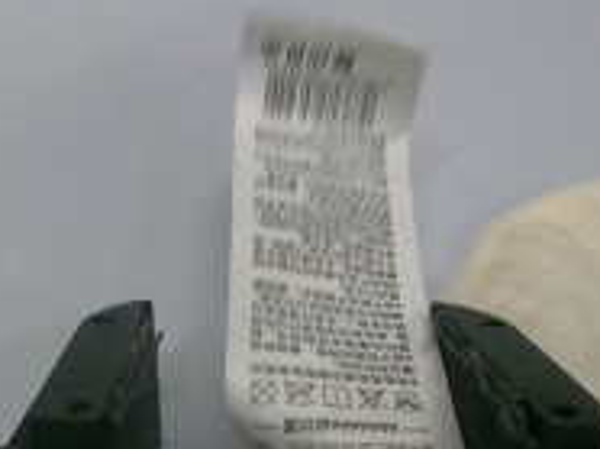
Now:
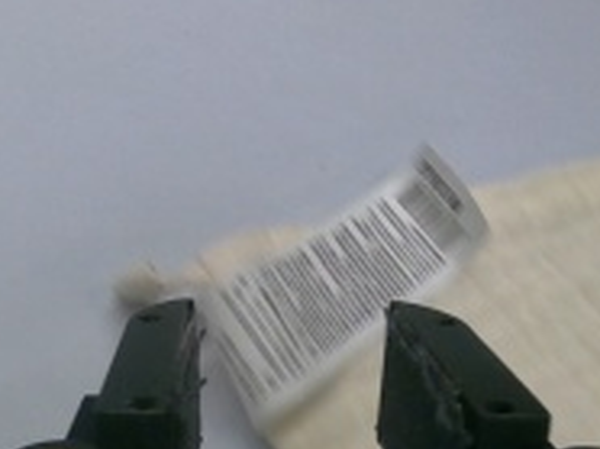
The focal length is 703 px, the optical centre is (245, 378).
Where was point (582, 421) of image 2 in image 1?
out of view
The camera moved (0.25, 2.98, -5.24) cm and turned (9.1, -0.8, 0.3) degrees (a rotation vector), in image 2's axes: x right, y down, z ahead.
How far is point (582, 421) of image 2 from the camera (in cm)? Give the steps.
In image 1: out of view, so can't triangulate
Estimated depth: about 16.2 cm
